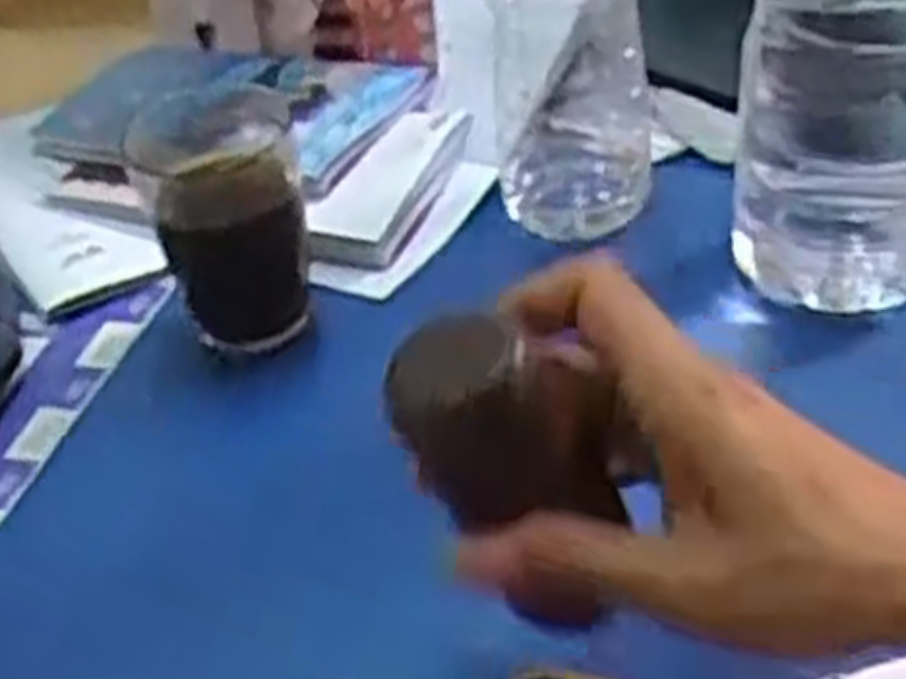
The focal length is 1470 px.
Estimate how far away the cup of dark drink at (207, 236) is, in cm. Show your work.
Edge pixels: (201, 88), (242, 354)
Real size: about 10.6 cm
Size in the image = sqrt((242 - 201)^2 + (354 - 88)^2) = 269 px
Depth = focal length * real size / size in the image = 1470 * 10.6 / 269 = 57.9 cm
